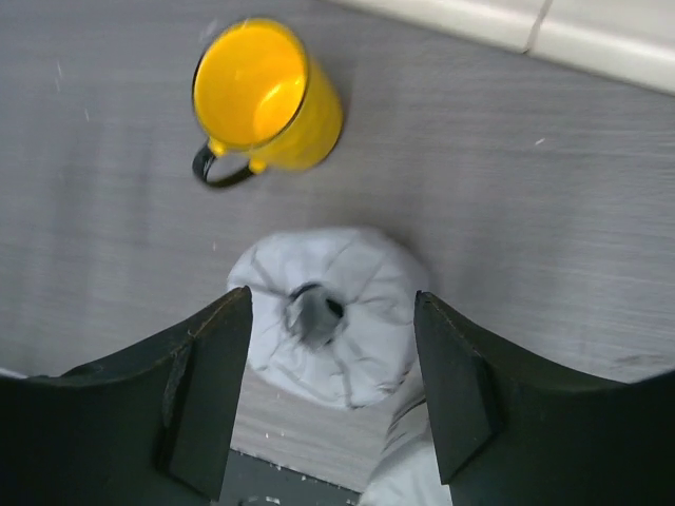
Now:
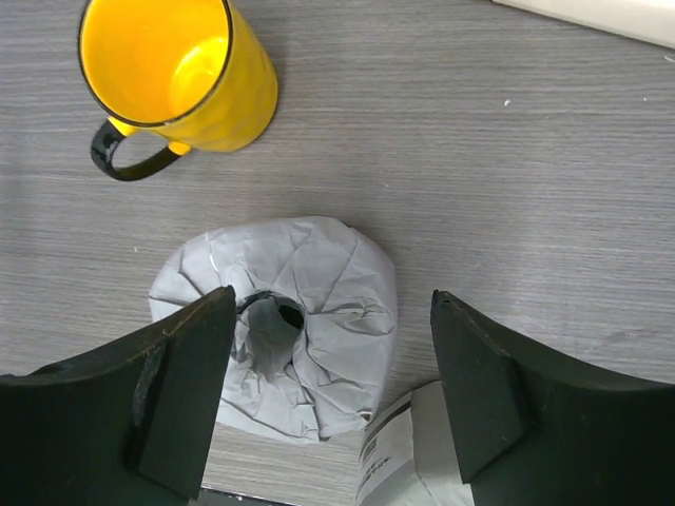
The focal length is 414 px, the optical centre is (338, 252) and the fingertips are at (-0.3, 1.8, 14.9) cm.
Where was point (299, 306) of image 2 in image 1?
[341, 296]
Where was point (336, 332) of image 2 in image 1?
[367, 319]
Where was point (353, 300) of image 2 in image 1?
[383, 295]
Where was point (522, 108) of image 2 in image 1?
[553, 147]
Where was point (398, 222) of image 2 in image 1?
[436, 239]
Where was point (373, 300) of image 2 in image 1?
[398, 296]
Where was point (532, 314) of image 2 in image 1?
[551, 332]
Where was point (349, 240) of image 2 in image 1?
[384, 248]
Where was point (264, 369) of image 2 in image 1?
[309, 344]
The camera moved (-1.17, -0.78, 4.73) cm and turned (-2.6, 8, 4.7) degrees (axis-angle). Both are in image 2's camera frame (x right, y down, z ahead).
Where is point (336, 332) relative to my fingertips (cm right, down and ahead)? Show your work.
Same point in image 1: (367, 319)
Lens distortion: small
Corrected for the turn = (367, 319) rotated by (2.6, -8, -4.7) degrees = (314, 300)
Disparity in y = 300 − 332 = -32 px
Pixels from centre = 300 − 252 = 48 px
Depth = (focal length × move down − pixels from centre × move ahead) ÷ disparity = (414 × (-0.78) − 48 × 4.73) ÷ (-32) = (-322.92 − 227.04) ÷ (-32) = -549.96 ÷ (-32) = 17.2 cm
Right of the camera = (x − centre x) × depth ÷ focal length = (336 − 338) × 17.2 ÷ 414 = -0.1 cm
Down from the camera = (y − centre y) × depth ÷ focal length = (332 − 252) × 17.2 ÷ 414 = 3.3 cm
From the fingertips = (right, down, depth) − fingertips = (-0.1, 3.3, 17.2) − (-0.3, 1.8, 14.9) = (0.2, 1.5, 2.3) cm
Between the fingers? no
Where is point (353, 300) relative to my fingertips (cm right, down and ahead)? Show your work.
Same point in image 1: (383, 295)
Lens distortion: small
Corrected for the turn = (383, 295) rotated by (2.6, -8, -4.7) degrees = (328, 274)
Disparity in y = 274 − 300 = -26 px
Pixels from centre = 274 − 252 = 22 px
Depth = (focal length × move down − pixels from centre × move ahead) ÷ disparity = (414 × (-0.78) − 22 × 4.73) ÷ (-26) = (-322.92 − 104.06) ÷ (-26) = -426.98 ÷ (-26) = 16.4 cm
Right of the camera = (x − centre x) × depth ÷ focal length = (353 − 338) × 16.4 ÷ 414 = 0.6 cm
Down from the camera = (y − centre y) × depth ÷ focal length = (300 − 252) × 16.4 ÷ 414 = 1.9 cm
From the fingertips = (right, down, depth) − fingertips = (0.6, 1.9, 16.4) − (-0.3, 1.8, 14.9) = (0.9, 0.1, 1.5) cm
Between the fingers? maybe
